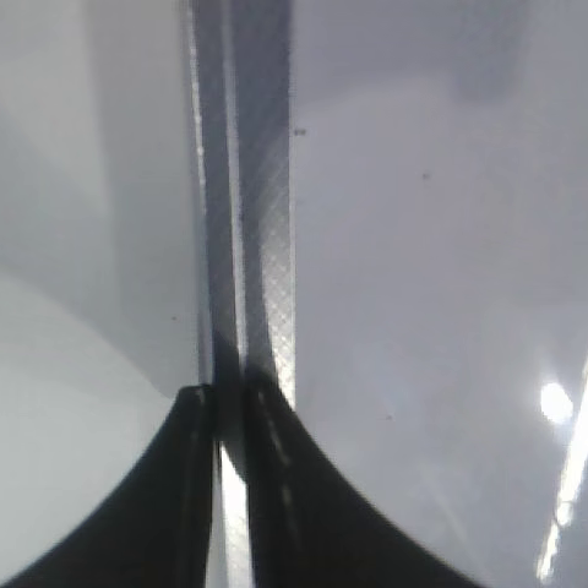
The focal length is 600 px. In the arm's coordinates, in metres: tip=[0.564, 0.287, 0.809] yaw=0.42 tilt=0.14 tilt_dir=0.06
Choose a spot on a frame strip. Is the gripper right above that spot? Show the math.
Frame strip: at (250, 184)
Spot straight below the gripper: (220, 386)
Offset right in the image ≈ 0.007 m
Offset up in the image ≈ 0.044 m
Image right, in the arm's axes = (cos(yaw), sin(yaw)) = (cos(0.42), sin(0.42)) = (0.913, 0.408)
Image up, in the arm's axes = (-sin(yaw), cos(yaw)) = (-0.408, 0.913)
Move = offset right × image right + offset up × image up = 0.007 × (0.913, 0.408) + 0.044 × (-0.408, 0.913) = (-0.012, 0.043) m
Target = tip + move = (0.564, 0.287) + (-0.012, 0.043) = (0.552, 0.330) m
Length of the move = √((-0.012)² + 0.043²) = 0.045 m
Lined up (within 0.02 m)? 0.045 ≥ 0.02, so no
